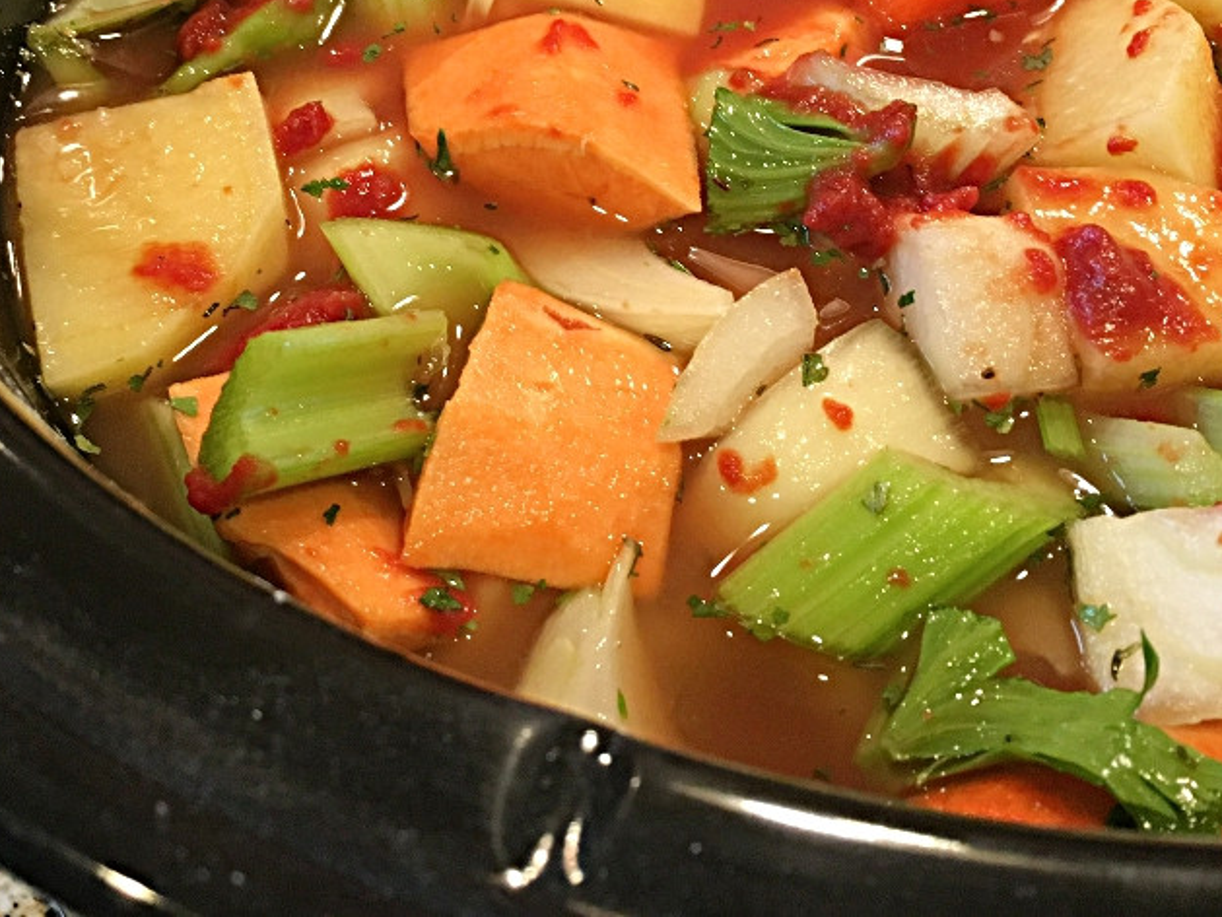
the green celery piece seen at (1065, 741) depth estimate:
223 mm
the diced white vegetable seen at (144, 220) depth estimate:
271 mm
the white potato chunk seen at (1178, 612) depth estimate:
237 mm
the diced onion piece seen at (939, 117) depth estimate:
274 mm
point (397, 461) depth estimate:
252 mm
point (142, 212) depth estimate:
271 mm
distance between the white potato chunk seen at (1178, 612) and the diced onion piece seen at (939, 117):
65 mm
